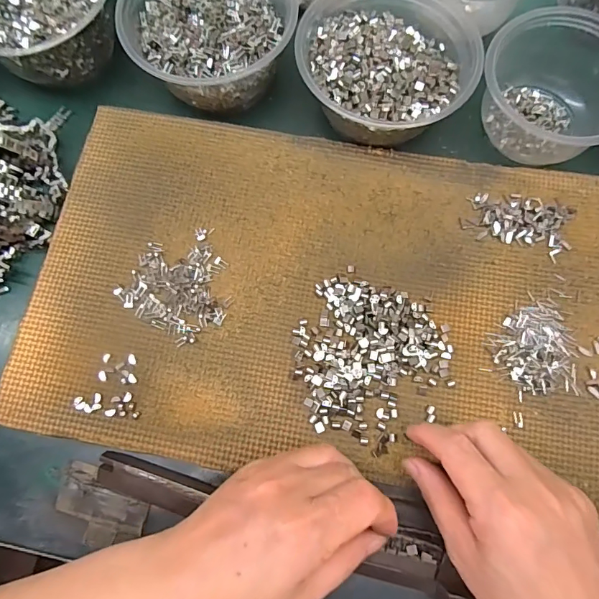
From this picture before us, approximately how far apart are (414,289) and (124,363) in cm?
21.8

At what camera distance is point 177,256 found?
1.072 ft

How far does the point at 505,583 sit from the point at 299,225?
0.256 metres

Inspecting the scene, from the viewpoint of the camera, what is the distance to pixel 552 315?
311 millimetres

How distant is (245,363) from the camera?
305 mm

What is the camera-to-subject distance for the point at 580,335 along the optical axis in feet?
1.006

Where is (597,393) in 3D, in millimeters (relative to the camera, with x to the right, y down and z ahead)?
(207, 66, 294)

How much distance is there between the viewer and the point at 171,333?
0.310 m

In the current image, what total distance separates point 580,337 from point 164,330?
0.302m

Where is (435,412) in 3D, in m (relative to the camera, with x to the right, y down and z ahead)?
(0.094, 0.079, 0.294)

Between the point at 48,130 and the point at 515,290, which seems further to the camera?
the point at 48,130

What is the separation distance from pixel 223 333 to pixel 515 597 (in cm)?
22.7

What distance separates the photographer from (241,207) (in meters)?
0.340

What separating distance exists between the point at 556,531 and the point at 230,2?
415 mm

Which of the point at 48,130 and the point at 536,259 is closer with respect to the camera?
the point at 536,259

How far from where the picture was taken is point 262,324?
31.3 cm

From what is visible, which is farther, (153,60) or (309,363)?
(153,60)

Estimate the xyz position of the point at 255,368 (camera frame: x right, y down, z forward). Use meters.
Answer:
(-0.032, 0.050, 0.304)

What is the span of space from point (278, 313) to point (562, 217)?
0.229 meters

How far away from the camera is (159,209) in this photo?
33.9 cm

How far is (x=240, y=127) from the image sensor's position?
14.11 inches
